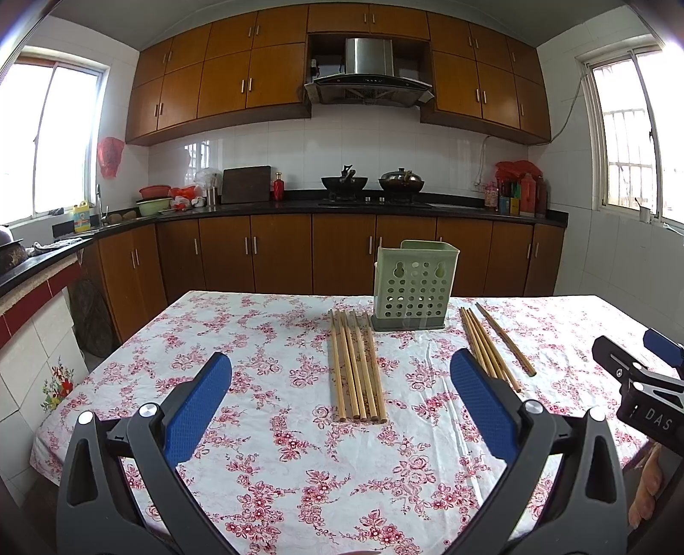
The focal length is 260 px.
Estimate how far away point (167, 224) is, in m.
1.514
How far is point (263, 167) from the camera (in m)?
1.902
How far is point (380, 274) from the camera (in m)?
0.406
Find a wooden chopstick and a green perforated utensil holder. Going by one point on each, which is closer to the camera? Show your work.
Wooden chopstick: pixel (511, 346), depth ~ 36.3 cm
Green perforated utensil holder: pixel (414, 276), depth ~ 40.4 cm
Compare the depths: 36.3 < 40.4
Closer: wooden chopstick
